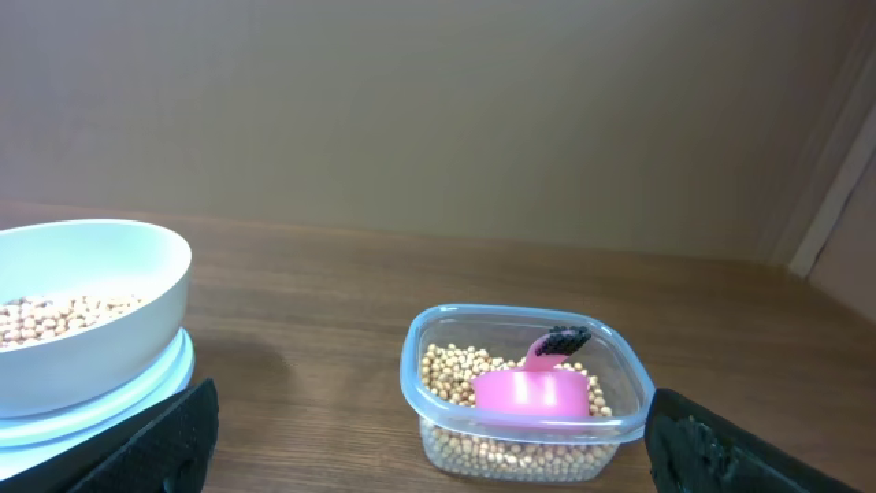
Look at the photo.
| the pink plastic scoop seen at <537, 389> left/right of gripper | right |
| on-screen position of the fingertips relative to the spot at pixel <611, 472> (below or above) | above |
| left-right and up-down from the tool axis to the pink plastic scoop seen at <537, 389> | right: 6.0 cm, down: 11.3 cm |
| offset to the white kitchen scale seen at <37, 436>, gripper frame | left: 22.6 cm, down: 13.2 cm, forward: 11.0 cm |
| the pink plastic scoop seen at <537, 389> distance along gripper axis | 12.9 cm |
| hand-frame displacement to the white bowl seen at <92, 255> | left: 27.0 cm, down: 8.0 cm, forward: 23.8 cm |
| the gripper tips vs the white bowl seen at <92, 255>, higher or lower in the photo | lower |
